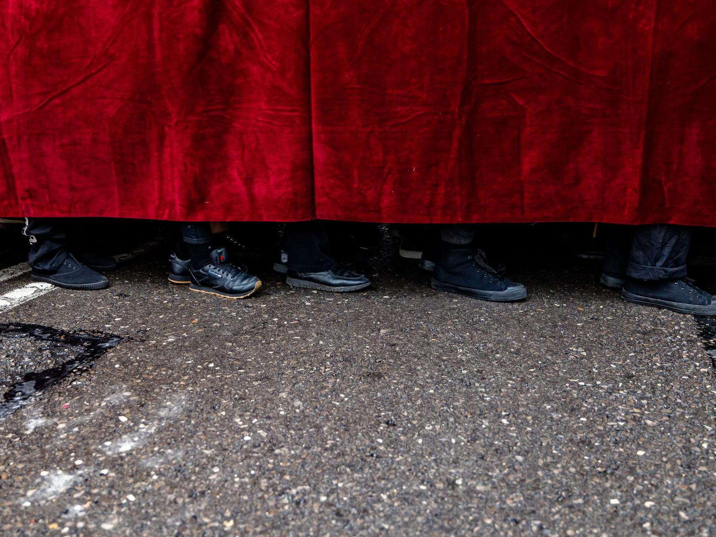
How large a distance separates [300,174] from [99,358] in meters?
0.94

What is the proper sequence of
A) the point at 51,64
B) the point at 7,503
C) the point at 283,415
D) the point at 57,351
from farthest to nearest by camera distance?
the point at 51,64 > the point at 57,351 > the point at 283,415 > the point at 7,503

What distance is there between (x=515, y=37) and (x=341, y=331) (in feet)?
3.79

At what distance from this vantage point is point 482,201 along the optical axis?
2351 mm

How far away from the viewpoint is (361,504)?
1.28 metres

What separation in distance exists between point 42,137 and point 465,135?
5.23ft

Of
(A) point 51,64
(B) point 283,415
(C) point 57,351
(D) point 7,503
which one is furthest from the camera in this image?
(A) point 51,64

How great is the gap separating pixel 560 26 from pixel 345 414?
148 cm

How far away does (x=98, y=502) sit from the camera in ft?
4.15

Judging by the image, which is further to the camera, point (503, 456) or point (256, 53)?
point (256, 53)

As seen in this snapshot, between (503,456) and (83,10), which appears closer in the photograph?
(503,456)

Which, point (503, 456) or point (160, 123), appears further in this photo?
point (160, 123)

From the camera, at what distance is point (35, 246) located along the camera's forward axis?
2642 mm

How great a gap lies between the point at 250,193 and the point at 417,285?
0.79m

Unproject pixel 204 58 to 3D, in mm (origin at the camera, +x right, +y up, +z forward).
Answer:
(-554, 758, 2276)

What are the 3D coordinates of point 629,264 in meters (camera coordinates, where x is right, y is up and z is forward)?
(1.00, 0.02, 2.40)

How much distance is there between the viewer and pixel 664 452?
1.46m

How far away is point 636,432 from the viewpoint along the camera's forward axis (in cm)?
154

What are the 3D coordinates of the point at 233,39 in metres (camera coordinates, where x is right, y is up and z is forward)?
(-0.44, 0.82, 2.25)

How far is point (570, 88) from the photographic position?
86.9 inches

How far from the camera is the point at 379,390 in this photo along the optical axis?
1733 millimetres

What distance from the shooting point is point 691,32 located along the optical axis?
2091 mm

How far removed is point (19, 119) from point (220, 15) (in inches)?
34.7
